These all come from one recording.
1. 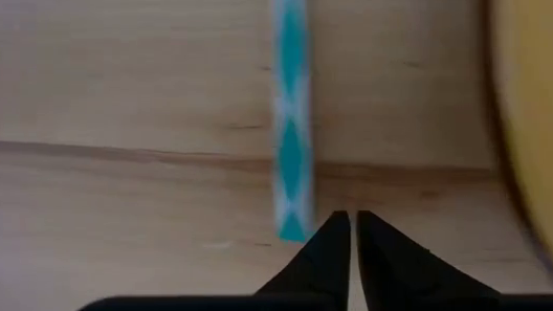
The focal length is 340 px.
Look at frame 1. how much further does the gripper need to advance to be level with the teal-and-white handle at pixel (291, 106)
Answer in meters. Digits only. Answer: 0.009
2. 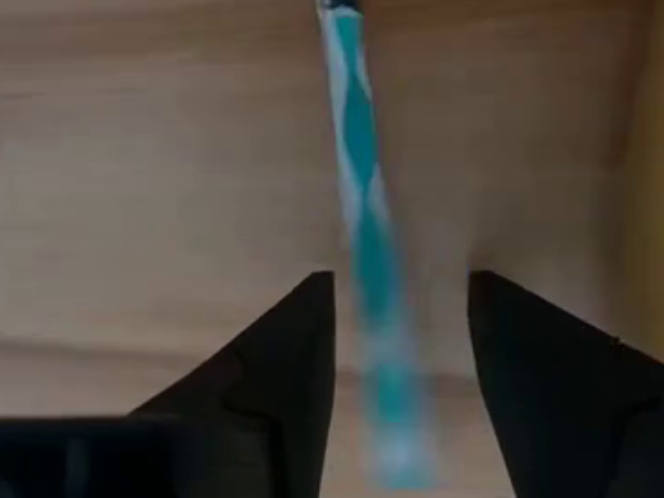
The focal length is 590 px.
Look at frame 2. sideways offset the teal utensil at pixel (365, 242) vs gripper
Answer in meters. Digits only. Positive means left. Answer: 0.008
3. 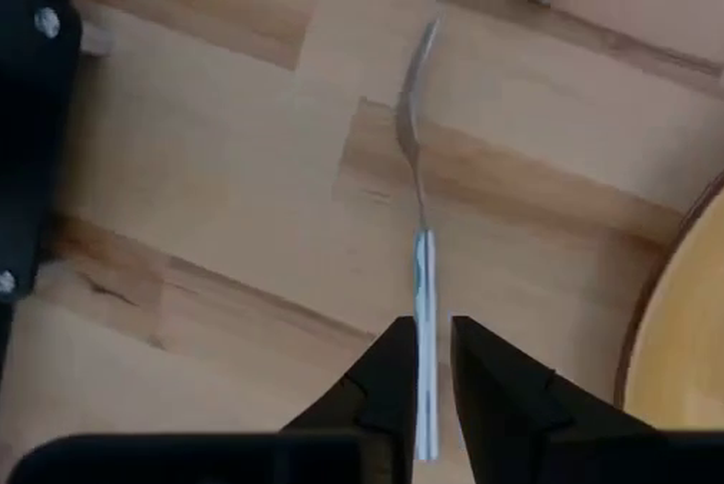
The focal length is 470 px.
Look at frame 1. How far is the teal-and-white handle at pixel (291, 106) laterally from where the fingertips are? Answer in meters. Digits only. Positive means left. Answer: 0.020
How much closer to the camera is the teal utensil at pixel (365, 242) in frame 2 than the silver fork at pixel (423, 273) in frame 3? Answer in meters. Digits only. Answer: 0.084
